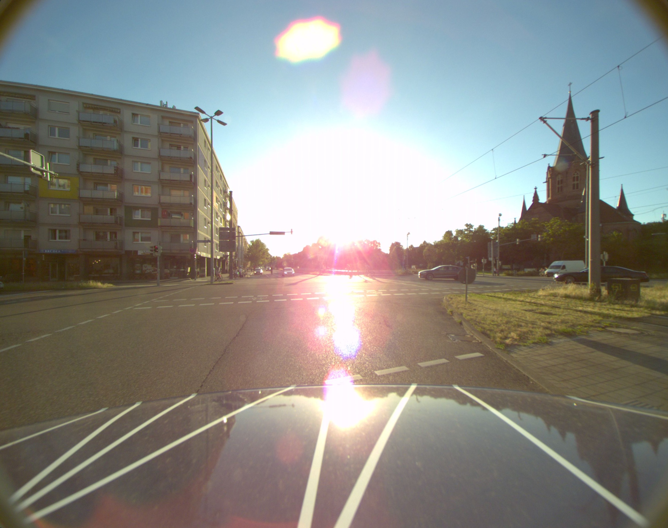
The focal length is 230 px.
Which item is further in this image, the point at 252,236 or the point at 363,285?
the point at 252,236

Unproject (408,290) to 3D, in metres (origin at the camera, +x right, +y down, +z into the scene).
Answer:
(4.39, 1.45, 13.99)

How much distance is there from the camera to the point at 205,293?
1398 cm

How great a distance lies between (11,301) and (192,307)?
424 inches

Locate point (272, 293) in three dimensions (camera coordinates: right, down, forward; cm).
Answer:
(-358, 150, 1327)

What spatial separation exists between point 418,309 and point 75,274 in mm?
39377

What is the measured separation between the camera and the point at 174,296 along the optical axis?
42.2 ft

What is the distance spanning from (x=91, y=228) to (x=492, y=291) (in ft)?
129

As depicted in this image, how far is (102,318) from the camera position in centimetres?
765

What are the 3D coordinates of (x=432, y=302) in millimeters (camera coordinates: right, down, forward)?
(4088, 1484, 9836)

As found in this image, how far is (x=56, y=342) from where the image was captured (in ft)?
17.6

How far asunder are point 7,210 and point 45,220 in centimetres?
369

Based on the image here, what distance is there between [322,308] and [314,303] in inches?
59.0

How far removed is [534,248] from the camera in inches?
2492

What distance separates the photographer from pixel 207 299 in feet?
36.4

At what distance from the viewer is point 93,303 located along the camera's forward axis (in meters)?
10.7

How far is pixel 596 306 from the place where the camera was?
8345 millimetres

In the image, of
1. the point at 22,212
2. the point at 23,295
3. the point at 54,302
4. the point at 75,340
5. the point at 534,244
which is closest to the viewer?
the point at 75,340

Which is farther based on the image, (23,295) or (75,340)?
(23,295)

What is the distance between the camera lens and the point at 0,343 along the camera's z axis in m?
5.45

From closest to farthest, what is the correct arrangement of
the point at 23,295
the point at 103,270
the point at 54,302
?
the point at 54,302
the point at 23,295
the point at 103,270

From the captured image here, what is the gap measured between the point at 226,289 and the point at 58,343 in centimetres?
1009

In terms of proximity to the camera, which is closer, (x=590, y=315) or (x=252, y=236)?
(x=590, y=315)
